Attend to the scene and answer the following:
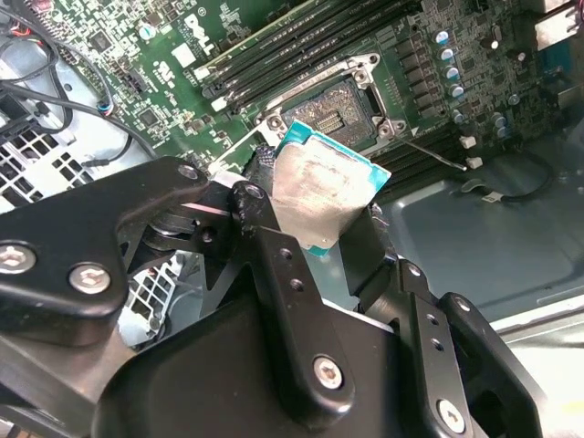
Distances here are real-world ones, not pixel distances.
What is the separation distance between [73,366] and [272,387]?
3.2 cm

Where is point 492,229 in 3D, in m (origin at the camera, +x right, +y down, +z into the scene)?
(0.141, 0.008, 0.251)

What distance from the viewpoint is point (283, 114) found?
0.895 feet

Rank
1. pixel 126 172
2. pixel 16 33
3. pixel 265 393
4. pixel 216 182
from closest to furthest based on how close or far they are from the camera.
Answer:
1. pixel 265 393
2. pixel 126 172
3. pixel 216 182
4. pixel 16 33

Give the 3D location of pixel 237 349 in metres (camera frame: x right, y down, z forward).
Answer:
(-0.010, 0.024, 0.066)

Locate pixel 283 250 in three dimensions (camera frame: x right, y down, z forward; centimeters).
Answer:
(-0.2, 0.8, 8.9)

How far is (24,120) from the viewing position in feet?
0.784

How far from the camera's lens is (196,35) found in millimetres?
246

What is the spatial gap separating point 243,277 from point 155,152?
0.226 meters

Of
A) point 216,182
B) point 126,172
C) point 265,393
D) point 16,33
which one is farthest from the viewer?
point 16,33

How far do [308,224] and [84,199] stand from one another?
0.093 m

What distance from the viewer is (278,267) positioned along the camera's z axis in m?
0.082

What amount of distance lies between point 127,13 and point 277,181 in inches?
7.39

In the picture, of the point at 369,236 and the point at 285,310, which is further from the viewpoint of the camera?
the point at 369,236

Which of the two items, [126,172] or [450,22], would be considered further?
[450,22]

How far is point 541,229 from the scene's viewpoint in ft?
0.755

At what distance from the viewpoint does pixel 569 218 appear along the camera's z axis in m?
0.224

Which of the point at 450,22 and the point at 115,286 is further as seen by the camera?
the point at 450,22

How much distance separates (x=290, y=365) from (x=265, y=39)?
9.18 inches

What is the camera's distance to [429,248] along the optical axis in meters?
0.267

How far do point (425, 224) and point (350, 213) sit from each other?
0.530 feet

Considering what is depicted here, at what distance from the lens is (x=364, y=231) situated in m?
0.143

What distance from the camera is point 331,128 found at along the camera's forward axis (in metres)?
0.282
